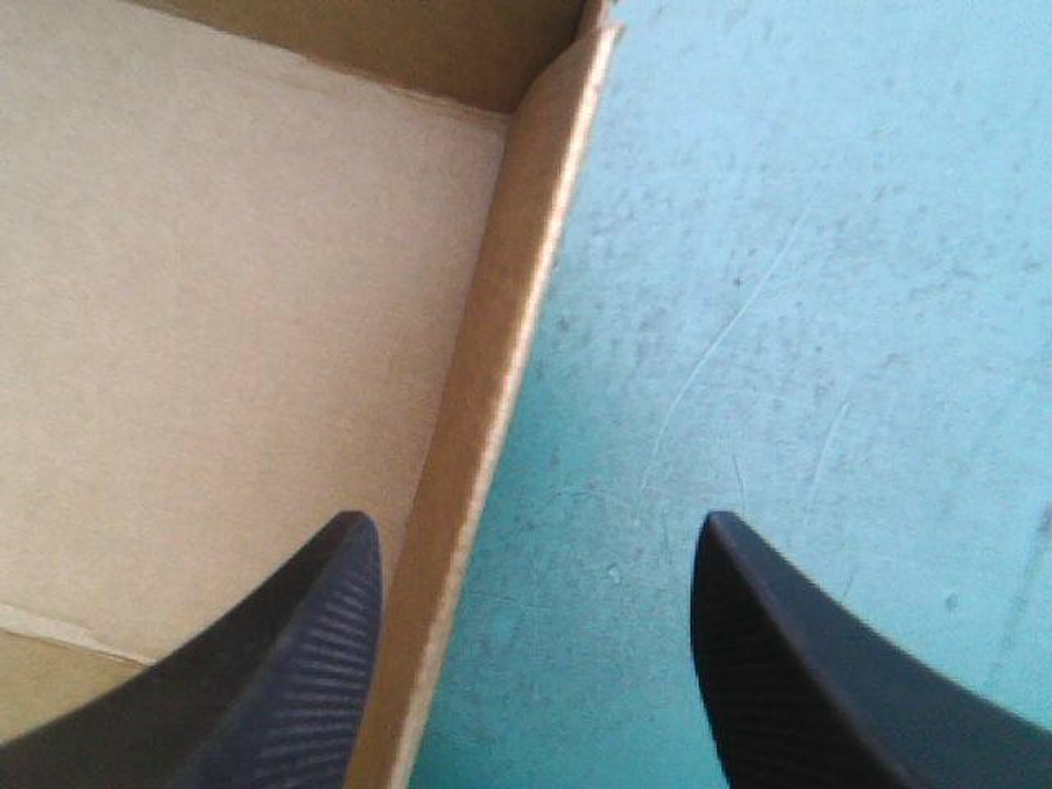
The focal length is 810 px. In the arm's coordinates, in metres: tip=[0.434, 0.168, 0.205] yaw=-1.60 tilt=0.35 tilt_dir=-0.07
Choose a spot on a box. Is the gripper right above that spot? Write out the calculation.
Box: pixel (283, 214)
Where the gripper would land: (520, 461)
Gap right in the picture ≈ -0.066 m
Gap up in the picture ≈ 0.067 m
Picture right, in the arm's axes = (cos(yaw), sin(yaw)) = (cos(-1.60), sin(-1.60)) = (-0.029, -1.000)
Picture up, in the arm's axes = (-sin(yaw), cos(yaw)) = (1.000, -0.029)
Move = gap right · picture right + gap up · picture up = -0.066 · (-0.029, -1.000) + 0.067 · (1.000, -0.029) = (0.069, 0.064) m
Target = tip + move = (0.434, 0.168) + (0.069, 0.064) = (0.503, 0.232) m
Distance to move = √(0.069² + 0.064²) = 0.094 m
Lined up (within 0.02 m)? 0.094 ≥ 0.02, so no
